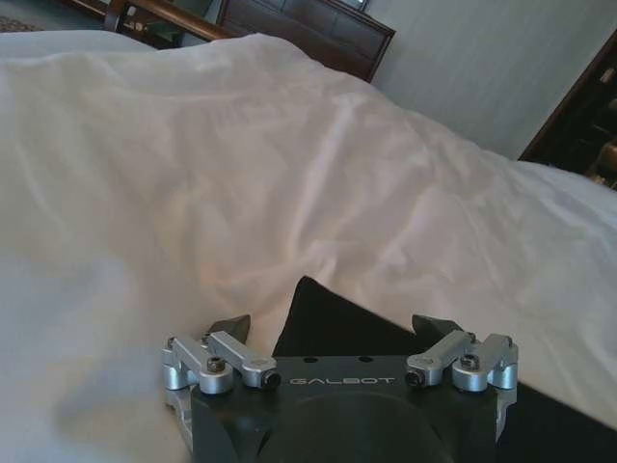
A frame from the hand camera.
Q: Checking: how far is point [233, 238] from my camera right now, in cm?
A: 24.9
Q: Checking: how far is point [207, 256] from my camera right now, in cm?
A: 22.4
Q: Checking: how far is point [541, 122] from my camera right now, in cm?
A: 326.7
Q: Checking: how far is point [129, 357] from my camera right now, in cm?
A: 15.4
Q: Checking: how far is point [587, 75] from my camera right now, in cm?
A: 296.5
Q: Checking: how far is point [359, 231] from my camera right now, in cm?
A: 33.3
